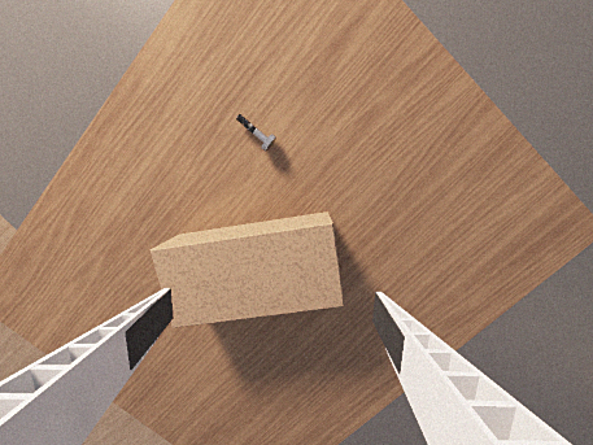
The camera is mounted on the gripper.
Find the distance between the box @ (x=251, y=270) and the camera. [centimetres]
about 18.6 centimetres
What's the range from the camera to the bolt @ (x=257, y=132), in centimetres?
about 20.1 centimetres
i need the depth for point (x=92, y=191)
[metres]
about 0.225 metres
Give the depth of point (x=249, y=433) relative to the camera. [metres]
about 0.274 metres
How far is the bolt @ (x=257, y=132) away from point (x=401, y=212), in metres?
about 0.135 metres
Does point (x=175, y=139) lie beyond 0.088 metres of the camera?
yes
